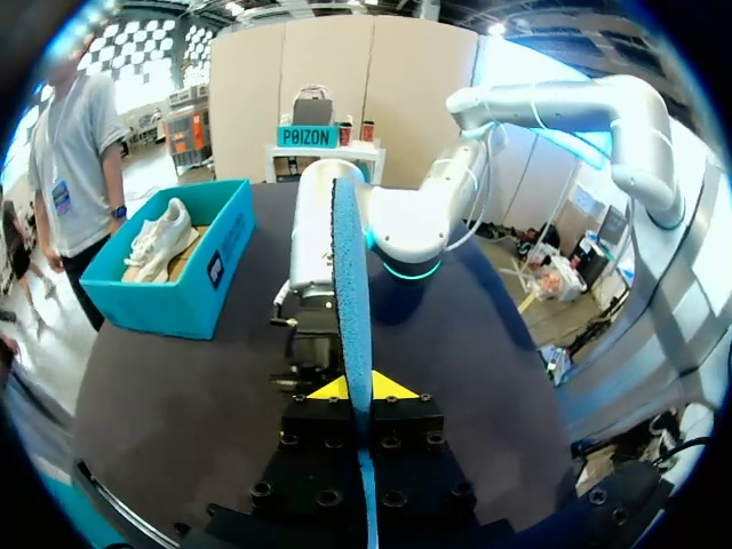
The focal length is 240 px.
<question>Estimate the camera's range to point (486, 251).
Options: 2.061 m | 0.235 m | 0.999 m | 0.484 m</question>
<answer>2.061 m</answer>
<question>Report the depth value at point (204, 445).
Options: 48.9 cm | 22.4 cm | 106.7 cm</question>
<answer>22.4 cm</answer>
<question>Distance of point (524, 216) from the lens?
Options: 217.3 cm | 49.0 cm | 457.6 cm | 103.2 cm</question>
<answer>217.3 cm</answer>
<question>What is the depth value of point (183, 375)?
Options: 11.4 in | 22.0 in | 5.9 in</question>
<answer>11.4 in</answer>
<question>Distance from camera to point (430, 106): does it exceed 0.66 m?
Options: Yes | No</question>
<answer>Yes</answer>
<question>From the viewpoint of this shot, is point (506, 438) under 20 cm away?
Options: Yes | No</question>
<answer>No</answer>
